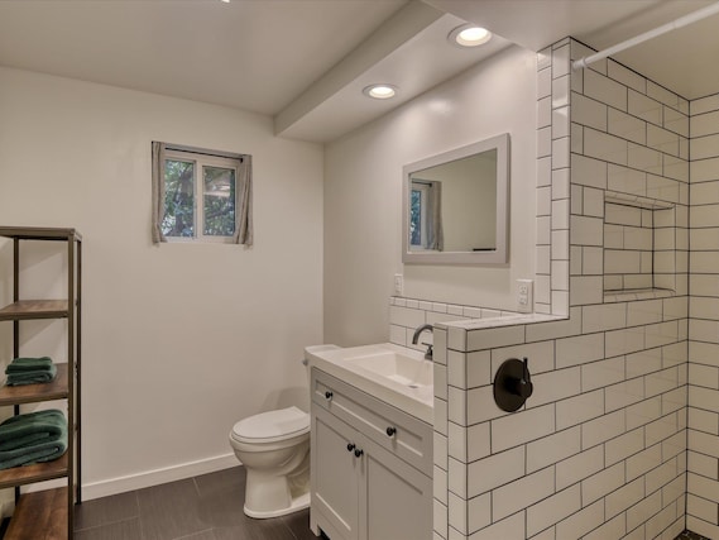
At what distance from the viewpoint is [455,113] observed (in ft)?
6.87

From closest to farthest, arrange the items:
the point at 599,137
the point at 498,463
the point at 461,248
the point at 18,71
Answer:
the point at 498,463, the point at 599,137, the point at 461,248, the point at 18,71

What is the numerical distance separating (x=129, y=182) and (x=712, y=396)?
3.28 meters

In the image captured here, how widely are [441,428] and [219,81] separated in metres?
2.28

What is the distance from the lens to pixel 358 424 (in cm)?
185

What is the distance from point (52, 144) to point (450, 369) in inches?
102

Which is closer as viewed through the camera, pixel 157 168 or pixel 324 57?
pixel 324 57

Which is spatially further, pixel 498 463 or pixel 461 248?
pixel 461 248

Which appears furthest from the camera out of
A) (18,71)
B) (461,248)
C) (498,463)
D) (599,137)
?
(18,71)

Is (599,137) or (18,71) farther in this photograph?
(18,71)

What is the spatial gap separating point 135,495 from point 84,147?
83.1 inches

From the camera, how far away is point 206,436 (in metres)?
2.97

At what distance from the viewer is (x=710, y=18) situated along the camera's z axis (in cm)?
131

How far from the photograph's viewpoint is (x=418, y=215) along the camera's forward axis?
236cm

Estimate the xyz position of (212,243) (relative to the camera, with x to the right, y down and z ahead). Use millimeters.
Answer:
(-999, -181, 3009)

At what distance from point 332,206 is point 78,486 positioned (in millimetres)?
2340

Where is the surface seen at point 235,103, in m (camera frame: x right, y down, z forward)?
(-0.82, -1.11, 2.91)

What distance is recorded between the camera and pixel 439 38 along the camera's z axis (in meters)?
1.73

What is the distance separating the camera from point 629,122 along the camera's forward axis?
1.67 meters

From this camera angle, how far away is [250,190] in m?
3.07

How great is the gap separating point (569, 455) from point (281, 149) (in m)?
2.63

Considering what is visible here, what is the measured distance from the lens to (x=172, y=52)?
223cm

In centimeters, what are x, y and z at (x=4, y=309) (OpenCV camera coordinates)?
(-173, 19, 218)
